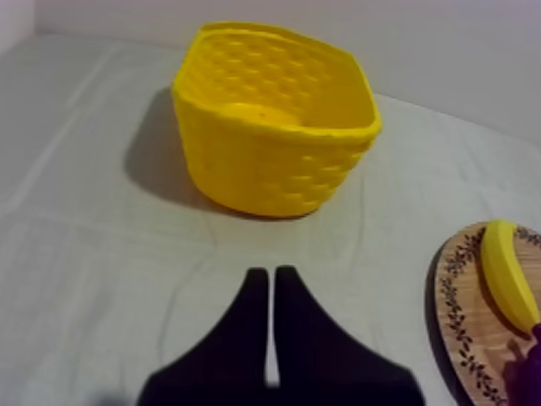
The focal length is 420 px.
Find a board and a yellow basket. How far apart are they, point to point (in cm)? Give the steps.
Board: at (486, 346), depth ≈ 34.0 cm
Yellow basket: at (267, 151), depth ≈ 33.6 cm
Offset in the image plane ≈ 27.3 cm
Depth offset = 34.0 - 33.6 = 0.4 cm
Total distance = sqrt(offset in the image plane^2 + depth offset^2) = sqrt(27.3^2 + 0.4^2) = 27.3 cm
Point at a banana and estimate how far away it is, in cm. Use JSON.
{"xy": [509, 286], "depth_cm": 36.3}
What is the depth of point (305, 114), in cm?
53.9
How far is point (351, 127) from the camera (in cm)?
42.9
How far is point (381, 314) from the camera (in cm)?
35.2
